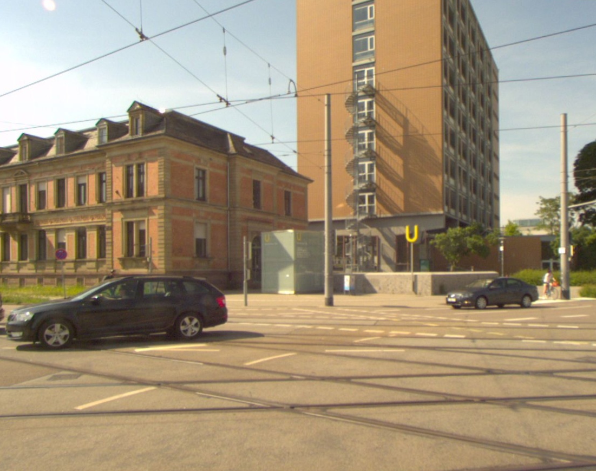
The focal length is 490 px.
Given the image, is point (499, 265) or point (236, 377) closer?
point (236, 377)

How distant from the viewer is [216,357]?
9430mm

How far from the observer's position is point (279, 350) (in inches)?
403

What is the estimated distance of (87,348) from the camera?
10695 mm

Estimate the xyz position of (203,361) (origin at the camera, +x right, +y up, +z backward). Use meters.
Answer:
(-1.74, -2.35, -9.12)

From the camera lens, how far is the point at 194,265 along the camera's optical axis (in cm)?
3657

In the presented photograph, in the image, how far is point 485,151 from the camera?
253 ft

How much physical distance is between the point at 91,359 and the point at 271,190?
35577 millimetres

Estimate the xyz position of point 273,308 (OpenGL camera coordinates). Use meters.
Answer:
(-1.17, -3.55, -23.71)

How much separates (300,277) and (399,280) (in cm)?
654

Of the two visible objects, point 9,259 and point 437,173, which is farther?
point 437,173

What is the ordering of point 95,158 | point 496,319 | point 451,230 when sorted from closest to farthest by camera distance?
1. point 496,319
2. point 95,158
3. point 451,230

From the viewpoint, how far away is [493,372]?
25.0 feet

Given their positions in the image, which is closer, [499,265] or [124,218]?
[124,218]

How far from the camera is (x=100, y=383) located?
7521 millimetres

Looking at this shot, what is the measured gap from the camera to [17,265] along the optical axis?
44.4 m

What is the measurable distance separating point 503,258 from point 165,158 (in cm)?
3730

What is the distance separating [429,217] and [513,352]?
45.3m

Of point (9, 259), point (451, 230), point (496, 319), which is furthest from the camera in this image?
point (451, 230)

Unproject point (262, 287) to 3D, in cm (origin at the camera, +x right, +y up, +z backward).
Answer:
(-291, -442, -4127)

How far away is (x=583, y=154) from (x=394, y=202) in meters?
30.7

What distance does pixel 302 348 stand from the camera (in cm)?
1051

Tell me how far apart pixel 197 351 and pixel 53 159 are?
3710 cm
